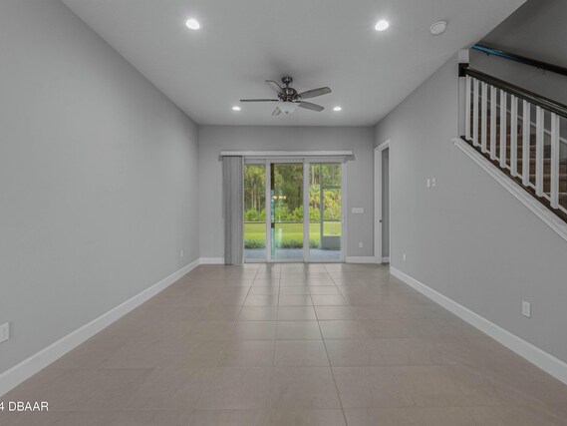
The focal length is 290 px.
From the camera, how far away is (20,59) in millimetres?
2145

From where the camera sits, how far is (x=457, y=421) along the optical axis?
169cm

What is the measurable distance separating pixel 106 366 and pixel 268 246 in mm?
4460

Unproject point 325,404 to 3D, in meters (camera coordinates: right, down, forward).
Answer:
(0.26, 1.21, 1.86)

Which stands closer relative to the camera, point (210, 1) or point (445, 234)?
point (210, 1)

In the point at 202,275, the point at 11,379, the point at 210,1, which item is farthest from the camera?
the point at 202,275

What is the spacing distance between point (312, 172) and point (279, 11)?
4.08 metres

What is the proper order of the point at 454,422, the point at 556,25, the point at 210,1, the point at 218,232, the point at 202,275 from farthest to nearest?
the point at 218,232
the point at 202,275
the point at 556,25
the point at 210,1
the point at 454,422

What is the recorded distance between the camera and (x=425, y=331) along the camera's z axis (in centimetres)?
292

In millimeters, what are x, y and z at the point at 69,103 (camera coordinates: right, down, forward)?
(-1884, -965, 2619)

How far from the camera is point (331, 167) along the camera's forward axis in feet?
21.7

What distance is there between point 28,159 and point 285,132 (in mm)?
4841

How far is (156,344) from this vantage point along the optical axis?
2.71 m

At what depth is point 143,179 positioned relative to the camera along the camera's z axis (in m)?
3.98

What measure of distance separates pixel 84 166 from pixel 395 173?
15.0 ft

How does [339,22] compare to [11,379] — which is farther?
[339,22]

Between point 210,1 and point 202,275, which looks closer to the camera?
point 210,1

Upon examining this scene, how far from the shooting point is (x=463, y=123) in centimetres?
335

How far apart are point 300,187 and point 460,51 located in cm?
390

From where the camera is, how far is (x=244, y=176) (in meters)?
6.62

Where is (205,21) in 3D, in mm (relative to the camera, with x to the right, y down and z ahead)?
(-743, -1833, 2835)

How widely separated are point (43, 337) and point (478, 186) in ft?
13.5

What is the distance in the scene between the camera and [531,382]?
206 cm
